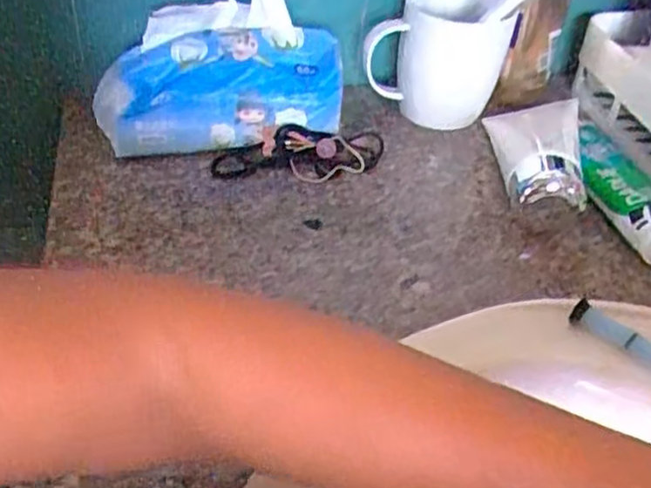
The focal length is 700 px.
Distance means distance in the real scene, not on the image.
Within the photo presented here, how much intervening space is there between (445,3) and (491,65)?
6.5 cm

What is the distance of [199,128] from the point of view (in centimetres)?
55.9

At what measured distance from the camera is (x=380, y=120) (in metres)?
0.601

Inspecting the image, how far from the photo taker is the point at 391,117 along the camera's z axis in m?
0.611

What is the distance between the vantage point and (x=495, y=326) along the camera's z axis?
423mm

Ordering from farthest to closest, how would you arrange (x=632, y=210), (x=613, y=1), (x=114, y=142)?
(x=613, y=1)
(x=114, y=142)
(x=632, y=210)

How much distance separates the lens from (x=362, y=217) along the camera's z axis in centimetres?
51.6

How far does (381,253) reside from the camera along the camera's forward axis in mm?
489

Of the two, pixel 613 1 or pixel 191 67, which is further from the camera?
pixel 613 1

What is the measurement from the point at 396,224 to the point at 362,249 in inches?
1.46

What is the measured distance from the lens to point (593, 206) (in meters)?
0.506

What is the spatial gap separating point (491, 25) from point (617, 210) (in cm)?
17.2

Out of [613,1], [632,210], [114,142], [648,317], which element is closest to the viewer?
[648,317]

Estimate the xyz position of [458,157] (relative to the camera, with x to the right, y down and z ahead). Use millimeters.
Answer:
(104, -69, 585)

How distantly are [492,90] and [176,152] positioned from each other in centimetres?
27.3

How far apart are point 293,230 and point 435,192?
0.118 meters

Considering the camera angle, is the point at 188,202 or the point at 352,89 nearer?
the point at 188,202

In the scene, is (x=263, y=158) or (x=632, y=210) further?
(x=263, y=158)

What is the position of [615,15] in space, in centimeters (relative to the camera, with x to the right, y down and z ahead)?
(24.2, -19.2, 64.4)

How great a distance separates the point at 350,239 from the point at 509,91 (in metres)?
0.228

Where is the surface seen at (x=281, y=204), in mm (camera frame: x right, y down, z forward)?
(-35, -29, 521)

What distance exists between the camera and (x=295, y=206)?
52.1 cm

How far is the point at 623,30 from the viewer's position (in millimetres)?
651
